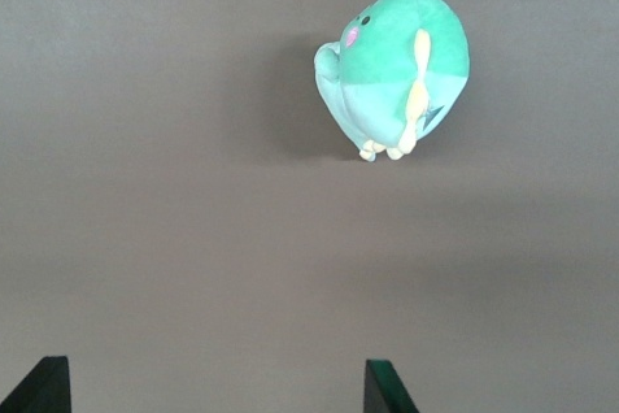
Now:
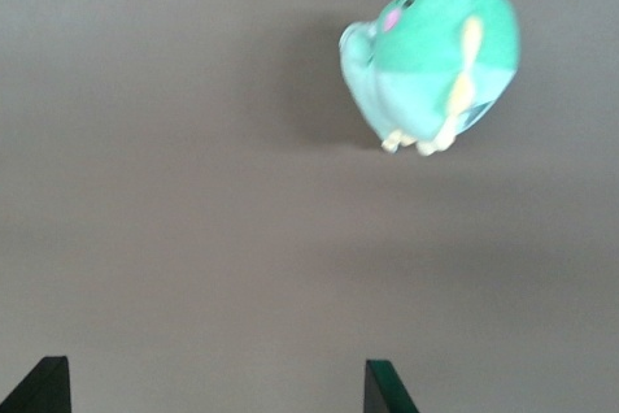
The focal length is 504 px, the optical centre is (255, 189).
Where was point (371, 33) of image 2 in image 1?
[337, 50]
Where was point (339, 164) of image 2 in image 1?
[321, 175]
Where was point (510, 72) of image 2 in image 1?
[462, 78]
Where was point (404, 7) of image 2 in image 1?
[362, 24]
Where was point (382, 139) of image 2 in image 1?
[359, 149]
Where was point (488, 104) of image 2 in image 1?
[443, 108]
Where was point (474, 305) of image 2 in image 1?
[461, 307]
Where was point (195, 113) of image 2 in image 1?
[182, 134]
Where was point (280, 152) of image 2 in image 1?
[265, 167]
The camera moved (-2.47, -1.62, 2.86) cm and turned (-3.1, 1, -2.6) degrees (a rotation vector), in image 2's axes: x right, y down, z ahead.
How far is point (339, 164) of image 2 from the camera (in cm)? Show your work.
In image 1: (321, 175)
Lens distortion: small
Corrected for the turn = (321, 175) rotated by (3.1, -1, 2.6) degrees = (313, 151)
Disparity in x = 313 - 339 = -26 px
Pixels from centre = 313 - 255 = 58 px
Depth = (focal length · move right - pixels from centre · move ahead) / disparity = (504 · (-2.47) - 58 · 2.86) / (-26) = (-1244.88 - 165.88) / (-26) = -1410.76 / (-26) = 54.3 cm
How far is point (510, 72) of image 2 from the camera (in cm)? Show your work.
In image 1: (462, 78)
Lens distortion: small
Corrected for the turn = (462, 78) rotated by (3.1, -1, 2.6) degrees = (460, 59)
Disparity in x = 460 - 510 = -50 px
Pixels from centre = 460 - 255 = 205 px
Depth = (focal length · move right - pixels from centre · move ahead) / disparity = (504 · (-2.47) - 205 · 2.86) / (-50) = (-1244.88 - 586.3) / (-50) = -1831.18 / (-50) = 36.6 cm
